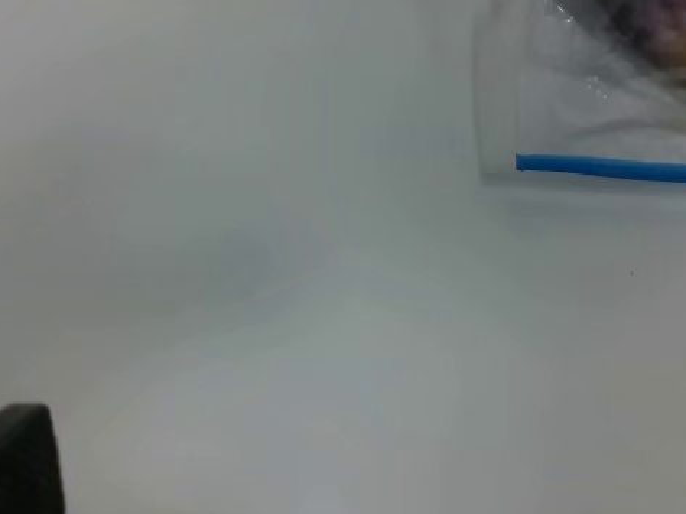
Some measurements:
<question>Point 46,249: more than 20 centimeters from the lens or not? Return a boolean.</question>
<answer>true</answer>
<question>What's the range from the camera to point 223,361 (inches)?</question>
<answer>13.3</answer>
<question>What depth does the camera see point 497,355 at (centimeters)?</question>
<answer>34.2</answer>
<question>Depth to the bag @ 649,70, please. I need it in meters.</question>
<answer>0.398</answer>
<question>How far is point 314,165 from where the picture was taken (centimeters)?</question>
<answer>37.4</answer>
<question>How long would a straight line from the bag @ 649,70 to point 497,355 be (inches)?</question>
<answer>6.2</answer>
